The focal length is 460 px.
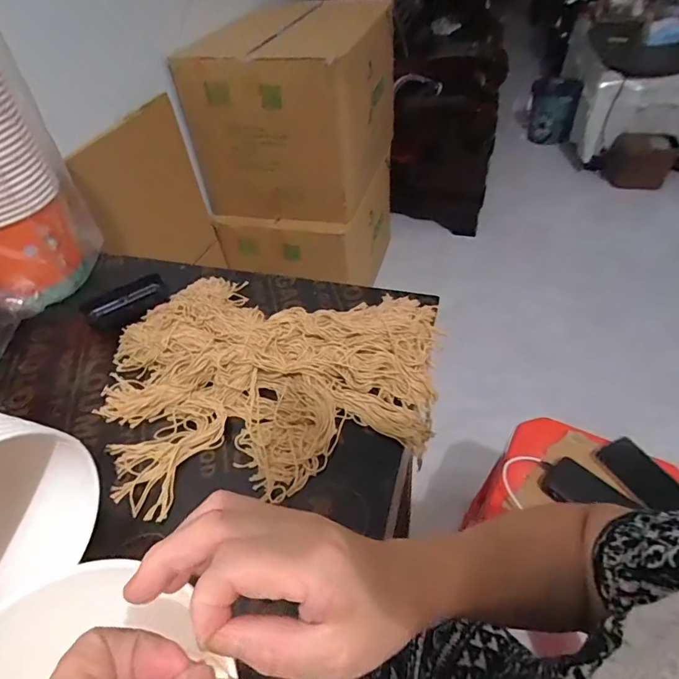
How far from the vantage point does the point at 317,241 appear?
1418 mm

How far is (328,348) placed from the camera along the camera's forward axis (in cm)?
50.5

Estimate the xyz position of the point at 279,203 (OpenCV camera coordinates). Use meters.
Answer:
(-0.189, -0.429, 1.459)

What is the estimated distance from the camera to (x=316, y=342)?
0.509 meters

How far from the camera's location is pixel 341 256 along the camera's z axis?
1478mm

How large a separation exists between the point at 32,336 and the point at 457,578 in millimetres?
590

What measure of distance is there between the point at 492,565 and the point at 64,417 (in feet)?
1.499

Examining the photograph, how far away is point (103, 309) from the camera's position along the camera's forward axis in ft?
2.020

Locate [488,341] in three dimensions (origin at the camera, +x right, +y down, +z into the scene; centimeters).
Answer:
(56.6, 0.6, 175.7)

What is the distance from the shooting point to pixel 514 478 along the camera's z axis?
0.765m

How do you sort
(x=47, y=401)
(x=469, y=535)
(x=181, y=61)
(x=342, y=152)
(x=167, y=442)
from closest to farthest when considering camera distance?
(x=469, y=535) < (x=167, y=442) < (x=47, y=401) < (x=181, y=61) < (x=342, y=152)

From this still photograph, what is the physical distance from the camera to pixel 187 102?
123.3 cm

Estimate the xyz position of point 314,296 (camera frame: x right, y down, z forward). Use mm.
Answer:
(-34, -58, 623)

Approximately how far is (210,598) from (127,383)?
0.373 meters

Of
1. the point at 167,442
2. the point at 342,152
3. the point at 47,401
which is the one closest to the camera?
the point at 167,442

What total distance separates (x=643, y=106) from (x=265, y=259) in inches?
71.87

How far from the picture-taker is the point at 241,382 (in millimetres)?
495

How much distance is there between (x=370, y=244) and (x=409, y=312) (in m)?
1.098

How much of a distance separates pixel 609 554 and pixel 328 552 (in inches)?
8.36

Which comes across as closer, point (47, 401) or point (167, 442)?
point (167, 442)

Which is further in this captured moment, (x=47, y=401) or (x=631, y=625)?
(x=47, y=401)

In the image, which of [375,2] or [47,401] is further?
[375,2]

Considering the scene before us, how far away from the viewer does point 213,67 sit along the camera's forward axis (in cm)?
112.1
